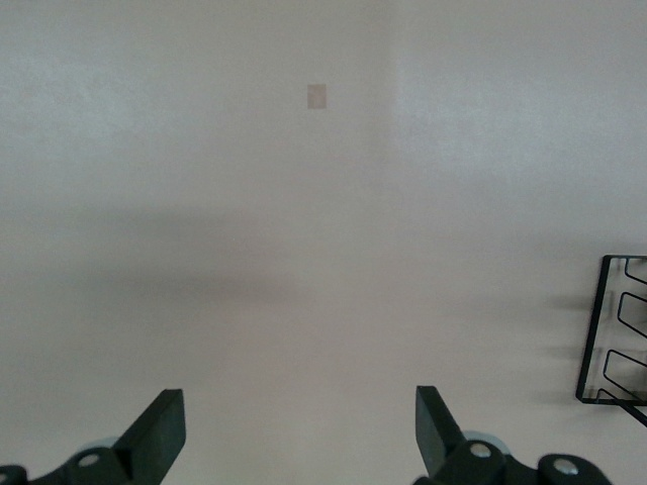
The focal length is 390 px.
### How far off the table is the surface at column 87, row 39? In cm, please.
0.0 centimetres

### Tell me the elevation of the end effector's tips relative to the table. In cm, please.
38.1 centimetres

